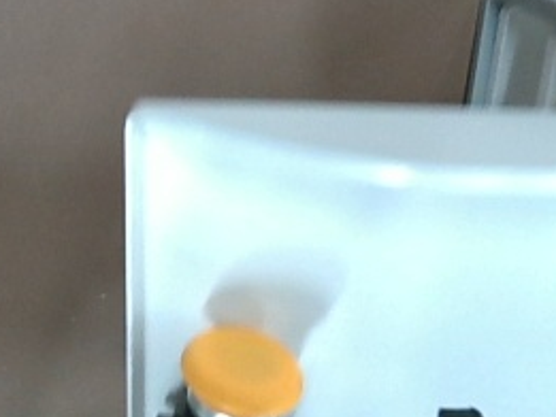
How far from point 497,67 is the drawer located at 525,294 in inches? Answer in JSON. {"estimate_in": 8.4}
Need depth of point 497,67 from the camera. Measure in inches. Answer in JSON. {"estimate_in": 17.0}
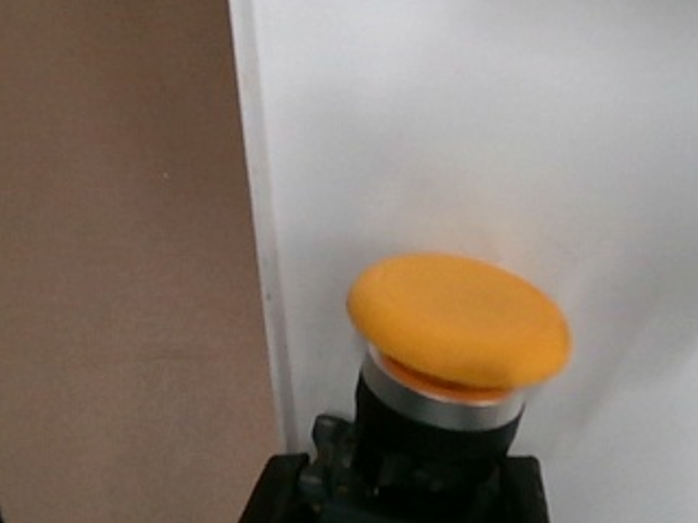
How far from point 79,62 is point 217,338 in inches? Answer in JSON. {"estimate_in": 5.4}
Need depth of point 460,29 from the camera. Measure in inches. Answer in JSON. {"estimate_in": 5.3}
